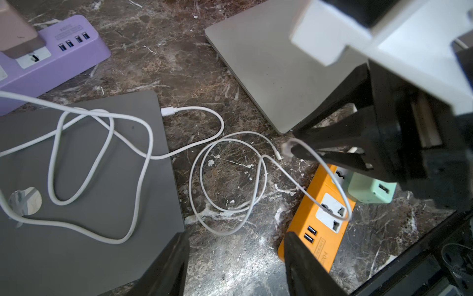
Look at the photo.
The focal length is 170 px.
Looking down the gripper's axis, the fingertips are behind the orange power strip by 7.3 centimetres.
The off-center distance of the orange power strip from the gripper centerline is 10.3 centimetres to the right.
